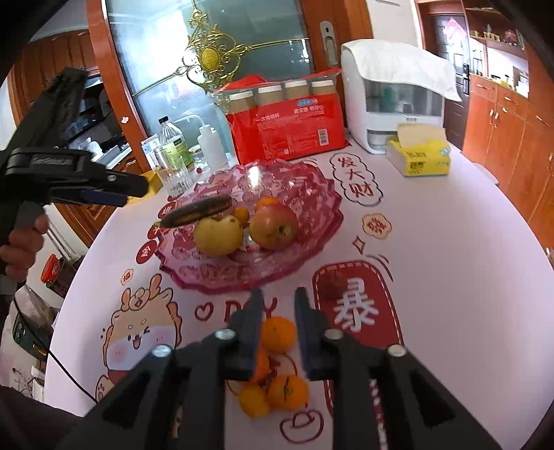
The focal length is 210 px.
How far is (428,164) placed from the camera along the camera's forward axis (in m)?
0.351

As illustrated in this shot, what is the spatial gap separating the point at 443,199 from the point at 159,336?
55.1 centimetres

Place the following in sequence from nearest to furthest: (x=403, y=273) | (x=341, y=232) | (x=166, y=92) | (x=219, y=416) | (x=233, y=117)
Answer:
(x=219, y=416) → (x=403, y=273) → (x=341, y=232) → (x=233, y=117) → (x=166, y=92)

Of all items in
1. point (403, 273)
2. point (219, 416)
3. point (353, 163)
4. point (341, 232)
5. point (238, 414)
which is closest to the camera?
point (219, 416)

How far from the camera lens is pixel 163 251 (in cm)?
26.7

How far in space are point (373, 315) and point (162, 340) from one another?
28.2 cm

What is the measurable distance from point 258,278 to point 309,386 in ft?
0.424

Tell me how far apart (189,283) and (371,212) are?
300mm

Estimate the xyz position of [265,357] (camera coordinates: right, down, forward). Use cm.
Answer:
(-1.2, 12.1, 19.1)

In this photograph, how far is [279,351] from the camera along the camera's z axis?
200mm

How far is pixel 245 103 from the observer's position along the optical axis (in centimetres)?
39.9

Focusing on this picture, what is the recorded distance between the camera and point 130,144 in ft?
1.924

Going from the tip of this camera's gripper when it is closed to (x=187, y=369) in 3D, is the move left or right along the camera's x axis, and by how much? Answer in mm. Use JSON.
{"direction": "left", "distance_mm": 33}

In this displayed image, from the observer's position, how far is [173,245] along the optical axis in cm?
29.2

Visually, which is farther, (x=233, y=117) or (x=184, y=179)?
(x=184, y=179)

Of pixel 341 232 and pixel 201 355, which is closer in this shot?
pixel 201 355

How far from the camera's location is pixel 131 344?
0.240 meters

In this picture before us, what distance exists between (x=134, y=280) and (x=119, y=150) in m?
1.687

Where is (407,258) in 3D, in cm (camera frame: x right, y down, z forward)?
(18.4, 2.8, 26.1)

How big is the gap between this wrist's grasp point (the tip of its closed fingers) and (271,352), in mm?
112

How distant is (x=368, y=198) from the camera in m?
0.362

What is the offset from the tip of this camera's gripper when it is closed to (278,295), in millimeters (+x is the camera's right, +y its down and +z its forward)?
(1, 37, 138)

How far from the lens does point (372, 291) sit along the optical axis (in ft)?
0.794

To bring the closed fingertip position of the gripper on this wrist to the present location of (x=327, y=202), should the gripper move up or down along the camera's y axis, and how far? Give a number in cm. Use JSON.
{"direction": "up", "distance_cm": 8.5}

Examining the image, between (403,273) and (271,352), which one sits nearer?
(271,352)

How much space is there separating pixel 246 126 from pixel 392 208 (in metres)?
0.354

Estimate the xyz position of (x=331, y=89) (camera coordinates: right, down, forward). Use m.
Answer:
(0.132, -0.361, 0.409)
